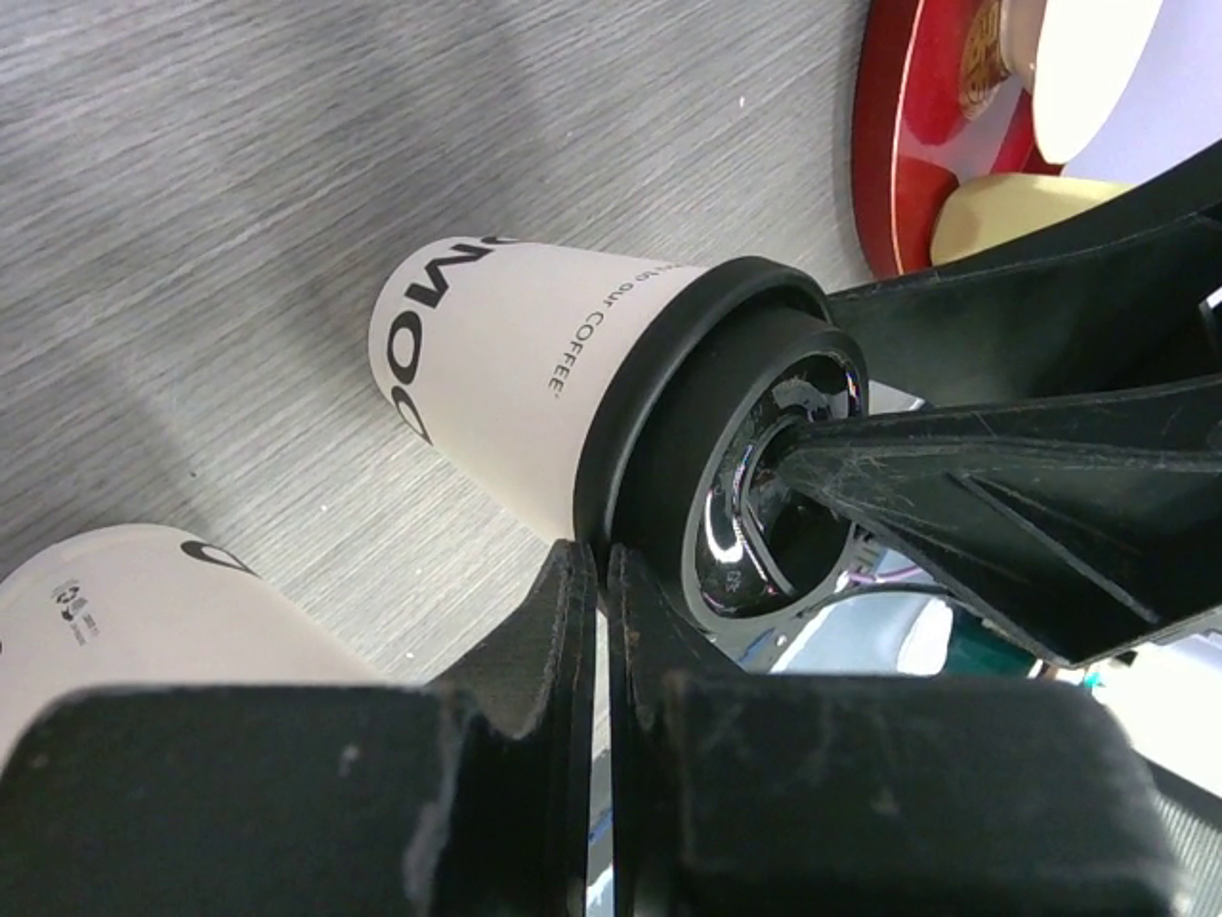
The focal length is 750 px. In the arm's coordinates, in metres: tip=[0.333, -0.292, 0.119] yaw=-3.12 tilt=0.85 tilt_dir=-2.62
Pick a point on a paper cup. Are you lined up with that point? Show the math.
Paper cup: at (125, 602)
Where the gripper would land if it went straight down: (521, 509)
Error right in the picture ≈ -0.070 m
Error up in the picture ≈ -0.011 m
Picture right, in the arm's axes = (cos(yaw), sin(yaw)) = (cos(-3.12), sin(-3.12)) = (-1.000, -0.022)
Picture up, in the arm's axes = (-sin(yaw), cos(yaw)) = (0.022, -1.000)
Move = error right × picture right + error up × picture up = -0.070 × (-1.000, -0.022) + (-0.011) × (0.022, -1.000) = (0.070, 0.013) m
Target = tip + move = (0.333, -0.292) + (0.070, 0.013) = (0.403, -0.279) m
Length of the move = √(0.070² + 0.013²) = 0.071 m
Lined up (within 0.02 m)? 0.071 ≥ 0.02, so no
